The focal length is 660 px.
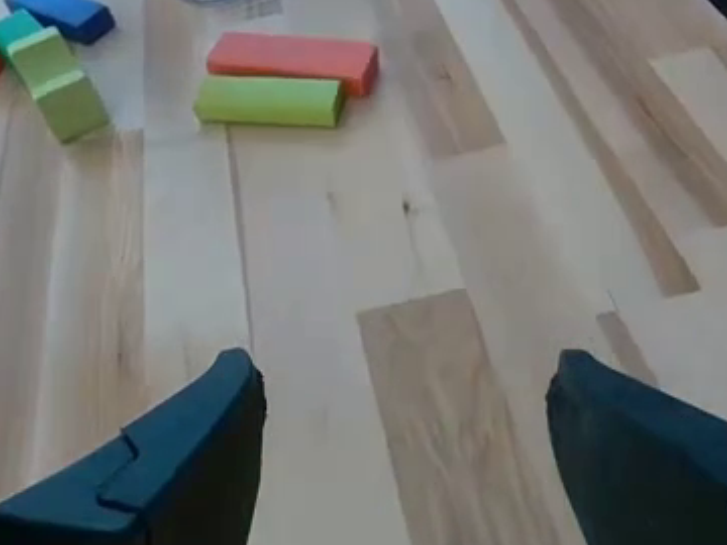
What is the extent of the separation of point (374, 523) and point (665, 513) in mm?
155

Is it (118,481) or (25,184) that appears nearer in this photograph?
(118,481)

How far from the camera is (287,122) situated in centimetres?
33.1

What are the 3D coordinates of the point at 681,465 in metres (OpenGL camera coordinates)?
(0.034, -0.020, -0.070)

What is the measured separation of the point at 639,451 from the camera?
78 mm

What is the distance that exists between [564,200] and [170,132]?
202mm

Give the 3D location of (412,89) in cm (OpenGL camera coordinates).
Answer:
(2.6, 9.6, -34.3)

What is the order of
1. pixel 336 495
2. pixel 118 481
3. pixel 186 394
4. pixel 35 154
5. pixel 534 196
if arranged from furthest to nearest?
1. pixel 35 154
2. pixel 534 196
3. pixel 336 495
4. pixel 186 394
5. pixel 118 481

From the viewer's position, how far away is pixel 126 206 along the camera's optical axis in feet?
1.025

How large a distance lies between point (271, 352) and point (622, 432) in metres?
0.190

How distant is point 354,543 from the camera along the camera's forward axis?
0.212 m

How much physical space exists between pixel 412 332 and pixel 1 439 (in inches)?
6.45

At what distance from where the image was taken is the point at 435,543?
210 millimetres

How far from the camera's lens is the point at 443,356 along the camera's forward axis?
0.818 ft

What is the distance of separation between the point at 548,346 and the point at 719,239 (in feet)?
0.291

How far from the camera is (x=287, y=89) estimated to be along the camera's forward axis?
1.086 feet

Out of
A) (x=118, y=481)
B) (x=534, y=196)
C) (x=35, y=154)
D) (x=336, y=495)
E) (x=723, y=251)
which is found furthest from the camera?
(x=35, y=154)

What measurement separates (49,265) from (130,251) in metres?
0.038

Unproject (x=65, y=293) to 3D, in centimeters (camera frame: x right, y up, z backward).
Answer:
(-13.2, -0.9, -28.5)

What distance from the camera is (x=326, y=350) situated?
0.839ft

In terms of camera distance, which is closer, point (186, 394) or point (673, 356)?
point (186, 394)

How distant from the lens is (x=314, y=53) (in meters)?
0.344
